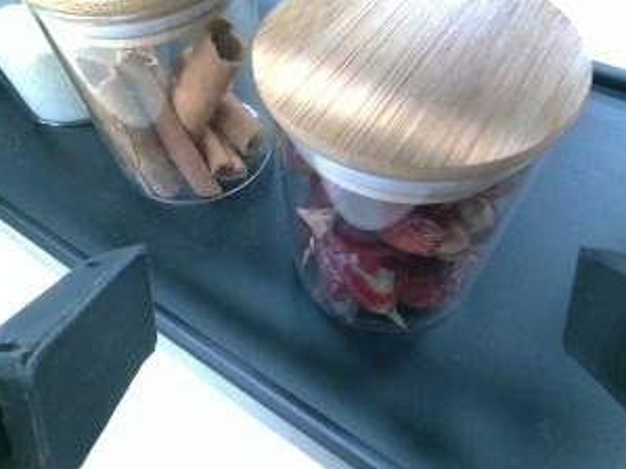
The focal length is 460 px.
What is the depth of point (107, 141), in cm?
16.5
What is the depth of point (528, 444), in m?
0.131
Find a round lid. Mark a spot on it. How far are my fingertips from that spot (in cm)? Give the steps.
Where the fingertips would meet: at (353, 260), depth: about 11.2 cm
Round lid: at (423, 78), depth: about 8.7 cm
Forward = object depth - fingertip depth = 8.7 - 11.2 = -2.5 cm
Right of the fingertips: about 1.2 cm
Down from the fingertips: about -3.6 cm
Total distance = sqrt(forward^2 + right^2 + down^2) = sqrt((-2.5)^2 + 1.2^2 + (-3.6)^2) = 4.5 cm
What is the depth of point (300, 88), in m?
0.087
